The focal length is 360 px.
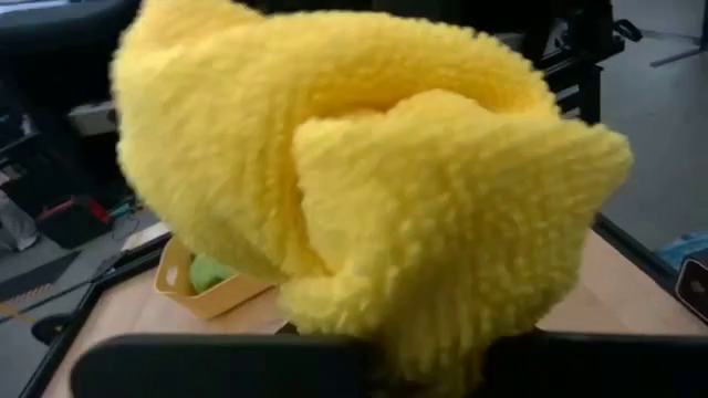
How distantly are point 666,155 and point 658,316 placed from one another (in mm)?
1536

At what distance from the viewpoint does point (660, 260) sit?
295 millimetres

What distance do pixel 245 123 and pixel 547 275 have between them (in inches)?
2.34

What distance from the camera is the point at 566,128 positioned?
0.060 metres

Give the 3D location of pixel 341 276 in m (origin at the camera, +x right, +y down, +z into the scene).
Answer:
(-0.003, 0.013, 0.061)

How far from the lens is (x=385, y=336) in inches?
2.42

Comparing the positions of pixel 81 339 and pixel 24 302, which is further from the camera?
pixel 24 302

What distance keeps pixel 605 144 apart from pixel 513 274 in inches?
1.08

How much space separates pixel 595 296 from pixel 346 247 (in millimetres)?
319

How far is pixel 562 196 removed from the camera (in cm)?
6.1

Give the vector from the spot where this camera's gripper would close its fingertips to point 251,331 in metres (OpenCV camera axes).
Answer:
(-0.138, 0.137, 0.325)

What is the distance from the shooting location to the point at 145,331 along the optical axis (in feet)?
1.717

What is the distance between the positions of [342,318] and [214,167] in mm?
35

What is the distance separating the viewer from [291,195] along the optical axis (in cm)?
6.3

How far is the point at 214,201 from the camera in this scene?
0.065 meters

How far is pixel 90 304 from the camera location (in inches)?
24.86

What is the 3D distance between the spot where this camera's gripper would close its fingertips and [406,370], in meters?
0.048

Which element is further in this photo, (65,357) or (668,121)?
(668,121)

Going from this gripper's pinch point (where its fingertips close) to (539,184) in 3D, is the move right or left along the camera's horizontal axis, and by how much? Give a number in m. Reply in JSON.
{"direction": "right", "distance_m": 0.020}

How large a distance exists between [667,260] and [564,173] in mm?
326

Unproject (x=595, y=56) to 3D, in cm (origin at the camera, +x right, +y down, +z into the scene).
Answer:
(38.4, -23.4, 57.0)

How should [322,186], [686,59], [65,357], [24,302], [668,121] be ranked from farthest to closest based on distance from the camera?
[24,302] → [686,59] → [668,121] → [65,357] → [322,186]

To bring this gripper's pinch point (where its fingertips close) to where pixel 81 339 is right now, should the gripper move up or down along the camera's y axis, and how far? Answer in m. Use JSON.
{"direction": "down", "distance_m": 0.203}

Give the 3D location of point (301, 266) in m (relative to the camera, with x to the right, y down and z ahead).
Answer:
(-0.010, 0.011, 0.064)

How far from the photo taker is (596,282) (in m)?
0.306

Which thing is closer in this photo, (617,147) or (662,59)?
(617,147)

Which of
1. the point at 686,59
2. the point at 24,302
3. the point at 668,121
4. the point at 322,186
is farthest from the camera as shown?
the point at 24,302
